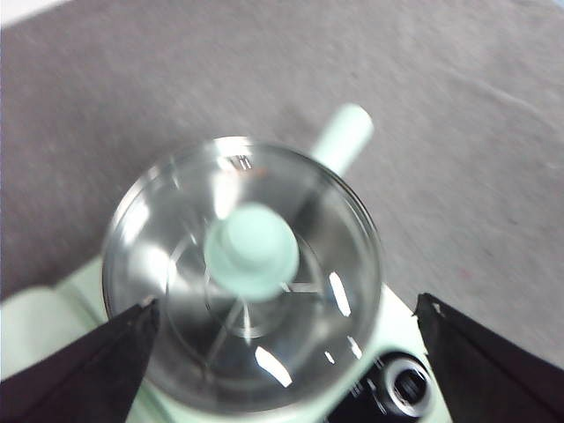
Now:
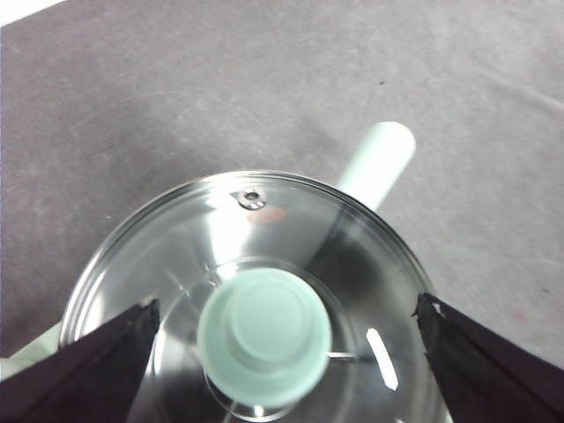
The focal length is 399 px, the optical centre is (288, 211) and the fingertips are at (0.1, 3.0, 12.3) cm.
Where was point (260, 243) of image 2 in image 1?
[249, 198]
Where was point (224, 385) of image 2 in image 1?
[226, 283]
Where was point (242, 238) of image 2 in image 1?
[235, 194]
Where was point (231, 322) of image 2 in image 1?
[230, 238]
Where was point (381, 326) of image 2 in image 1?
[340, 269]
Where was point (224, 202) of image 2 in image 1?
[220, 164]
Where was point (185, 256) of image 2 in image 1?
[190, 208]
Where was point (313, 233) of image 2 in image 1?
[291, 189]
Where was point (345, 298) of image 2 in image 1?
[316, 248]
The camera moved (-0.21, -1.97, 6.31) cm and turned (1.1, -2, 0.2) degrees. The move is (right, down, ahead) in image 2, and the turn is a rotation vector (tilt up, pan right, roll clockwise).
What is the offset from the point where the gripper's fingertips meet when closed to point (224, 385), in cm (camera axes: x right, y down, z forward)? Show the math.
Match in image 1: (226, 283)
Lens distortion: small
With the camera's turn undone = (226, 283) rotated by (-1.1, 2, -0.2) degrees = (240, 291)
Shift in y = 291 - 385 = -94 px
Pixels from centre = 291 - 211 = 80 px
Depth = (focal length * move down - pixels from centre * move ahead) / shift = (399 * (-1.97) - 80 * 6.31) / (-94) = (-786.03 - 504.8) / (-94) = -1290.83 / (-94) = 13.7 cm
Right of the camera = (x - centre x) * depth / focal length = (224 - 288) * 13.7 / 399 = -2.2 cm
Down from the camera = (y - centre y) * depth / focal length = (385 - 211) * 13.7 / 399 = 6.0 cm
From the fingertips = (right, down, depth) - fingertips = (-2.2, 6.0, 13.7) - (0.1, 3.0, 12.3) = (-2.3, 3.0, 1.4) cm
Would the fingertips close on that exact spot? no
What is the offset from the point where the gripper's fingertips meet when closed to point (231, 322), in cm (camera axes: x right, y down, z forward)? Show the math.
Match in image 1: (230, 238)
Lens distortion: small
With the camera's turn undone = (230, 238) rotated by (-1.1, 2, -0.2) degrees = (244, 246)
Shift in y = 246 - 322 = -76 px
Pixels from centre = 246 - 211 = 35 px
Depth = (focal length * move down - pixels from centre * move ahead) / shift = (399 * (-1.97) - 35 * 6.31) / (-76) = (-786.03 - 220.85) / (-76) = -1006.88 / (-76) = 13.2 cm
Right of the camera = (x - centre x) * depth / focal length = (231 - 288) * 13.2 / 399 = -1.9 cm
Down from the camera = (y - centre y) * depth / focal length = (322 - 211) * 13.2 / 399 = 3.7 cm
From the fingertips = (right, down, depth) - fingertips = (-1.9, 3.7, 13.2) - (0.1, 3.0, 12.3) = (-2.0, 0.7, 0.9) cm
Would the fingertips close on that exact spot? maybe
